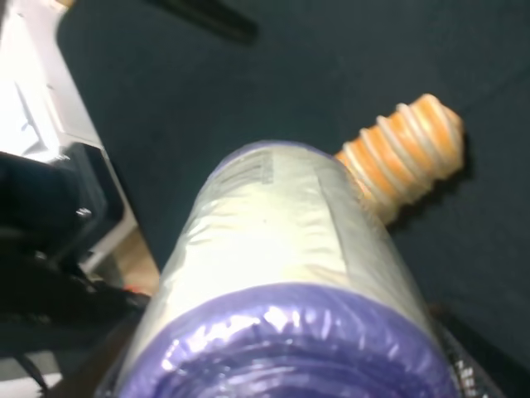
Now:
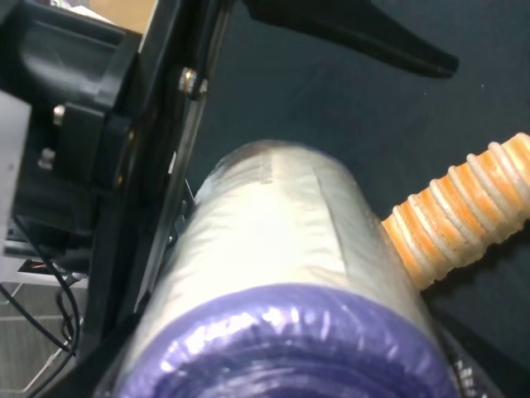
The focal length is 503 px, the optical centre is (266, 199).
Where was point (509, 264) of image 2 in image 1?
[421, 224]
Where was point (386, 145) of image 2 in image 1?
[306, 111]
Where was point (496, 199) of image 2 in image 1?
[406, 160]
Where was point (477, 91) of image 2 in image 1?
[391, 56]
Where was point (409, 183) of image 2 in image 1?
[328, 149]
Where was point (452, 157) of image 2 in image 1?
[368, 121]
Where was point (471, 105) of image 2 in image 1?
[386, 70]
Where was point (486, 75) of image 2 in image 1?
[400, 40]
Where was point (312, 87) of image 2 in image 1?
[232, 52]
